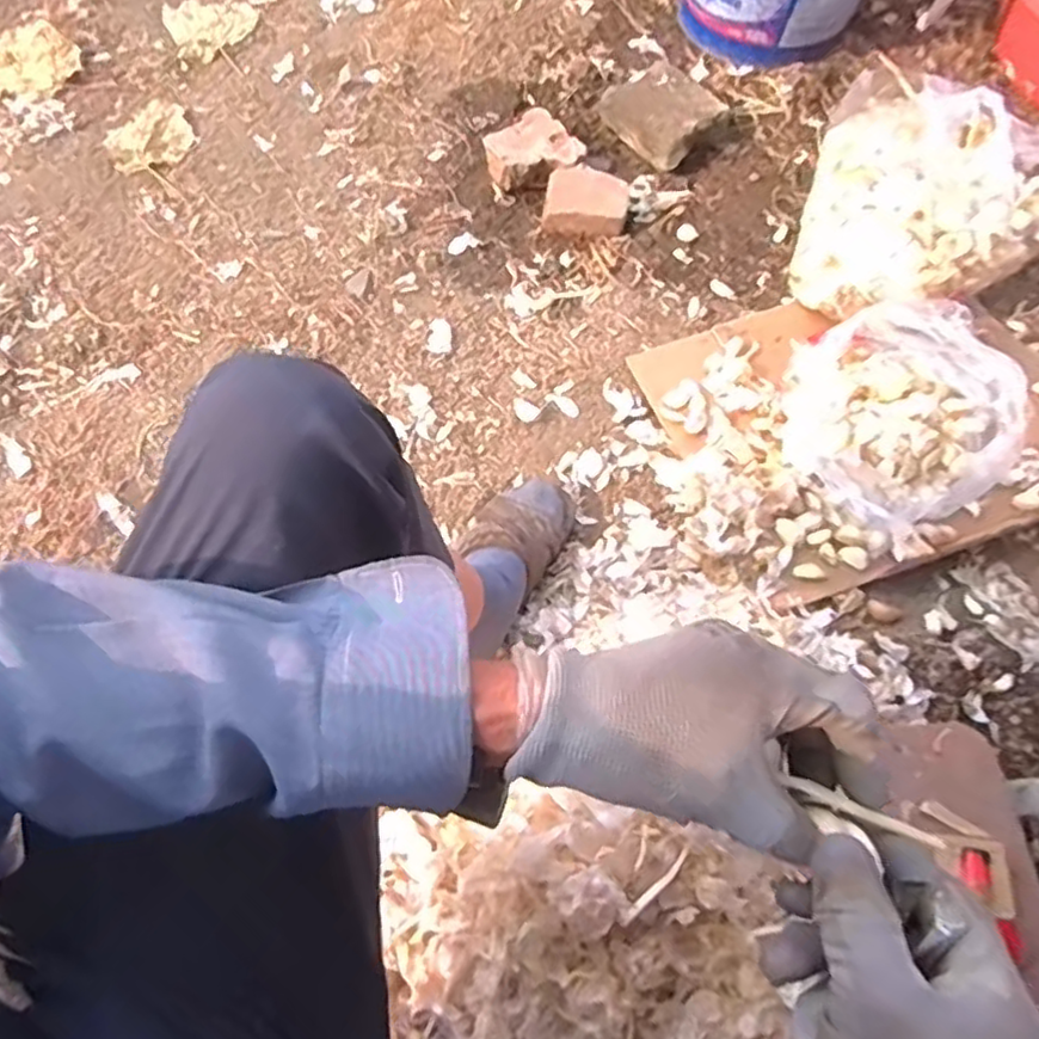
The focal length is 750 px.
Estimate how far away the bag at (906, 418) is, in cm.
88.8
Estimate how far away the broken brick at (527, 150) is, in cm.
115.4
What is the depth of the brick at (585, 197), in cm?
110.7
